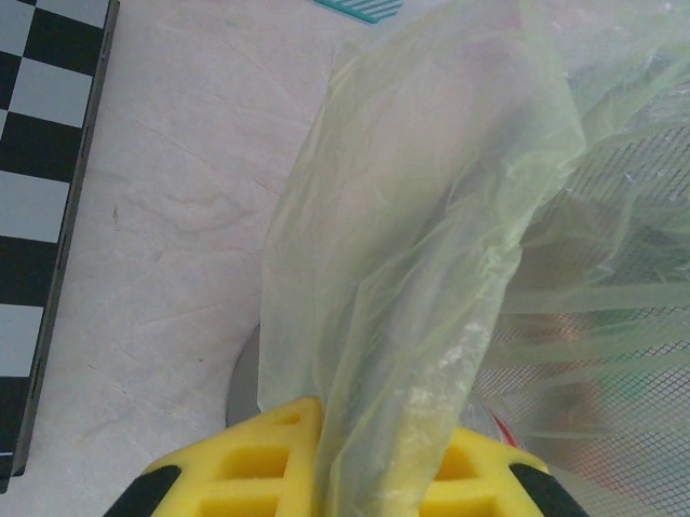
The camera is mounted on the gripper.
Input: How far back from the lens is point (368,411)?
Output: Point (368,411) sits about 6.6 cm away.
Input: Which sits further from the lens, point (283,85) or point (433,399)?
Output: That would be point (283,85).
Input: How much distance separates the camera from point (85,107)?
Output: Somewhere near 27.9 cm.
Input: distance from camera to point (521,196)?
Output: 7.3 cm.
